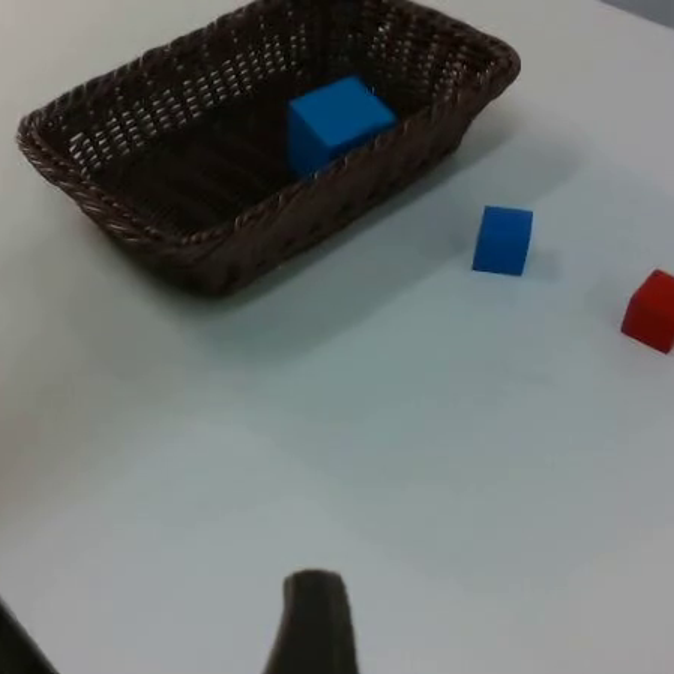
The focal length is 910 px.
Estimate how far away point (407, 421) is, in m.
0.49
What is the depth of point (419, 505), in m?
0.46
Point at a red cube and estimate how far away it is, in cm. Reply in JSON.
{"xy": [664, 311], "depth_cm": 49.6}
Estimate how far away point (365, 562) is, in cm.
43.6
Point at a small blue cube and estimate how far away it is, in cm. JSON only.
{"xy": [500, 240], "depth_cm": 54.4}
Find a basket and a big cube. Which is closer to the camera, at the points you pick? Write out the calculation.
Basket: pixel (146, 227), depth ≈ 50.1 cm
Big cube: pixel (338, 122), depth ≈ 56.3 cm
Compare the depths: 50.1 < 56.3
Closer: basket
